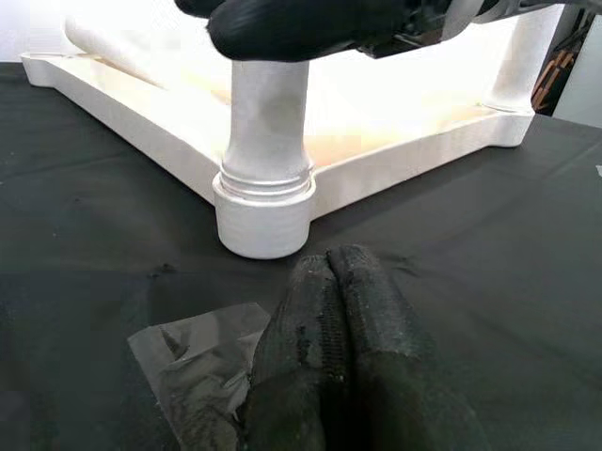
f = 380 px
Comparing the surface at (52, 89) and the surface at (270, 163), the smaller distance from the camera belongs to the surface at (270, 163).
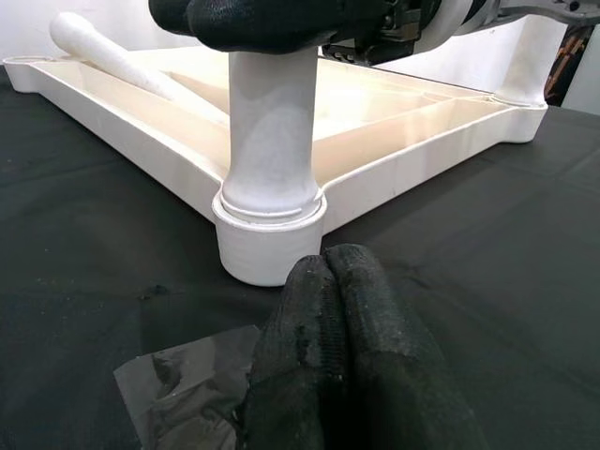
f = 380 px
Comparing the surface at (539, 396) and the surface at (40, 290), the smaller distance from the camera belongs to the surface at (539, 396).
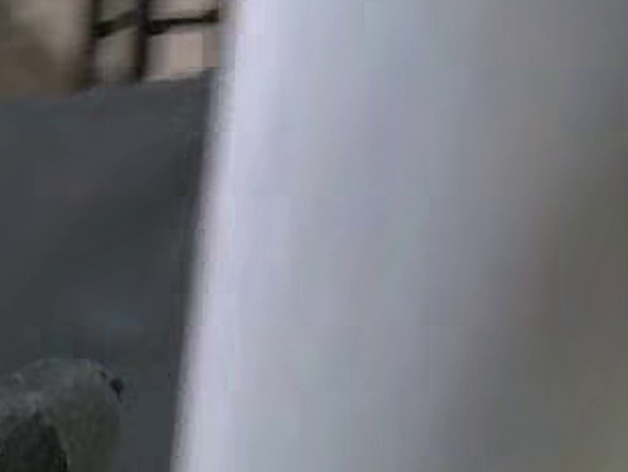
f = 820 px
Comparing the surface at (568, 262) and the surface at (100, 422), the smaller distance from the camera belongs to the surface at (568, 262).
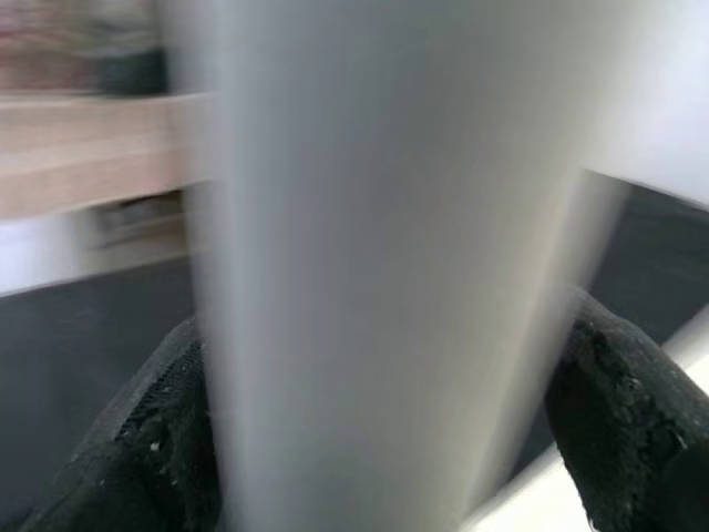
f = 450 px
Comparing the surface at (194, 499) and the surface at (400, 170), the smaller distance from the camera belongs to the surface at (400, 170).
